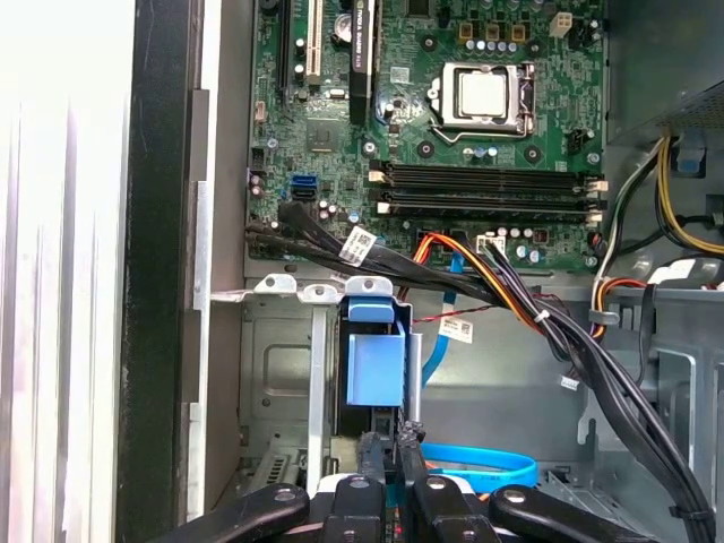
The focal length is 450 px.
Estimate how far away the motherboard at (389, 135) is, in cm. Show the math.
Actual size ≈ 24.4 cm
Endpoints: (252, 135), (603, 135)
Apparent size = 603 − 252 = 351 px
Depth = focal length × actual size / apparent size = 450 × 24.4 / 351 = 31.3 cm
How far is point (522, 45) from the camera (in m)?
0.31
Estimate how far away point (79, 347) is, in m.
0.32
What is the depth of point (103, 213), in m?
0.32
